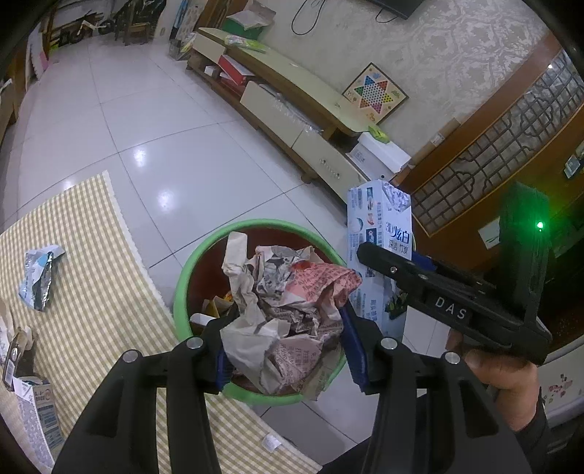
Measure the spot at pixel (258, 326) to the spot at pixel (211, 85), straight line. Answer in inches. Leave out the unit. 67.7
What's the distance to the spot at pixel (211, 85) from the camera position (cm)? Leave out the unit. 121.8
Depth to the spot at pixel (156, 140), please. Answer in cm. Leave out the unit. 84.9
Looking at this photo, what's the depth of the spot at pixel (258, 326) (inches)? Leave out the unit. 3.5
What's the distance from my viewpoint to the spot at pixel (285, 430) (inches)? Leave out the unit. 21.5
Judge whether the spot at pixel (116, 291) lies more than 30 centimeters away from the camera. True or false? false
